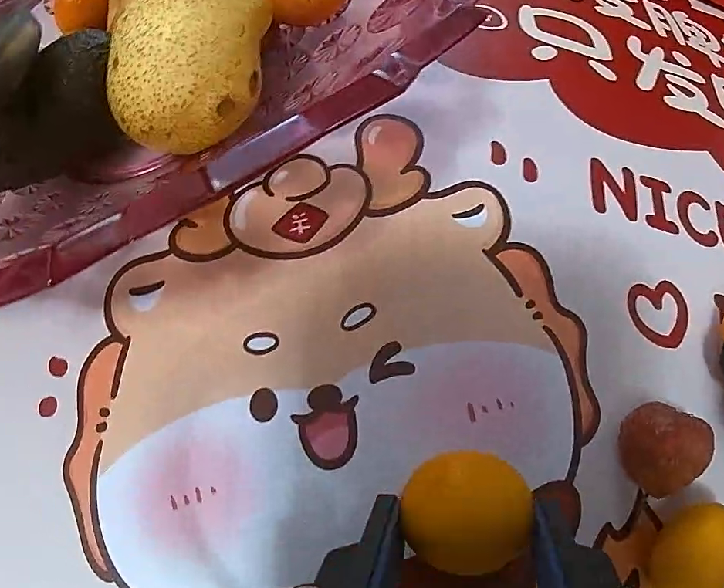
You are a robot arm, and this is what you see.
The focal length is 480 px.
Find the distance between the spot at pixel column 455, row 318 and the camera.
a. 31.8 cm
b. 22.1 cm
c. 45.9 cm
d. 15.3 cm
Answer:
d. 15.3 cm
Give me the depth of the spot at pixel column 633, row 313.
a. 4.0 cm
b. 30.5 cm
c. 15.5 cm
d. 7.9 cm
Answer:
c. 15.5 cm
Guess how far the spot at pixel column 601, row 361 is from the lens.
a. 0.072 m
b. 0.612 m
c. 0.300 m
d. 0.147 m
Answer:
d. 0.147 m
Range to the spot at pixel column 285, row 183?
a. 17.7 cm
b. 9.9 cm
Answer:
a. 17.7 cm
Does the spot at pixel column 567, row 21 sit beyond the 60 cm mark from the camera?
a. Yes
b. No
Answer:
b. No
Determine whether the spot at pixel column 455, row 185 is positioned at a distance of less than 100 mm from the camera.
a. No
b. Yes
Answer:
a. No
